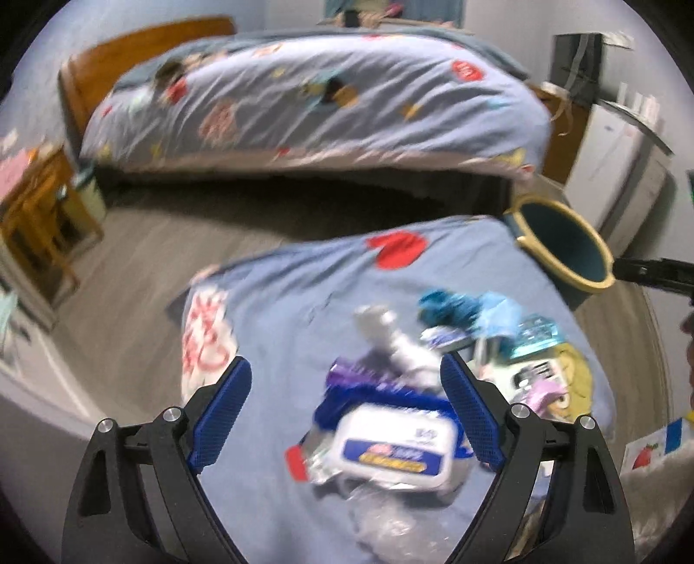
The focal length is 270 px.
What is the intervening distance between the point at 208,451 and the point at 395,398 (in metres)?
0.176

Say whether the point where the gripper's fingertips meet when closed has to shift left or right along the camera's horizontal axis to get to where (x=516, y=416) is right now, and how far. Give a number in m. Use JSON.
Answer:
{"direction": "right", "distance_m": 0.051}

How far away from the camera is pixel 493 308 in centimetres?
26.6

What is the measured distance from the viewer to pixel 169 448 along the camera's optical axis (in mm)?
50

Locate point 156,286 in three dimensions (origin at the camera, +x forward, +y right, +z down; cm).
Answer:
(63.0, -55.2, -0.2)

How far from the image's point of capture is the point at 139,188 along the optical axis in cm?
103.0

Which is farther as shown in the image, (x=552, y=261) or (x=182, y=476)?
(x=552, y=261)

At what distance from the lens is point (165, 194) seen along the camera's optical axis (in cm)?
94.6

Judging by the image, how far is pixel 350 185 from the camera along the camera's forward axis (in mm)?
901

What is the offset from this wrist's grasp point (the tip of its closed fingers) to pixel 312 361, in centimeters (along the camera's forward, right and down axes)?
(14.2, -3.6, 4.4)

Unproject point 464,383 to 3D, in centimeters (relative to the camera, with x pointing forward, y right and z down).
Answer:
(8.6, 4.2, 3.5)

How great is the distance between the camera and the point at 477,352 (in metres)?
0.235

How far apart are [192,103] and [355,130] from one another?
0.551 metres

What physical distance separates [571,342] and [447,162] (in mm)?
375

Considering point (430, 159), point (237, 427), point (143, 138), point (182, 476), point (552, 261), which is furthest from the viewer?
point (143, 138)

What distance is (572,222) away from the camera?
43.0 cm

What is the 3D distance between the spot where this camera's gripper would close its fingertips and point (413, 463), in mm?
120

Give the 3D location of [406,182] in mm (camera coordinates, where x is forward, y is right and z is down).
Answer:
(590, 141, -247)

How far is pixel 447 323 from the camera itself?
29.2 cm

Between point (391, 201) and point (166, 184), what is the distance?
1.058 meters

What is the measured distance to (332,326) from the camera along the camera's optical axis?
0.980ft

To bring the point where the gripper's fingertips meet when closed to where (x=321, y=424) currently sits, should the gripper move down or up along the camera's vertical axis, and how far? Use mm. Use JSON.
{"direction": "down", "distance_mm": 79}

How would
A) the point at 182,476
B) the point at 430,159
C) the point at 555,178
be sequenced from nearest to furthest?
1. the point at 182,476
2. the point at 430,159
3. the point at 555,178

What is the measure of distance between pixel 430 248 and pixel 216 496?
0.407m

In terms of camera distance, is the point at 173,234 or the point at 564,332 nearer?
the point at 564,332

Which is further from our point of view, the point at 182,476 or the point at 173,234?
the point at 173,234

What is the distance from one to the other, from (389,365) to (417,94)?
0.514 meters
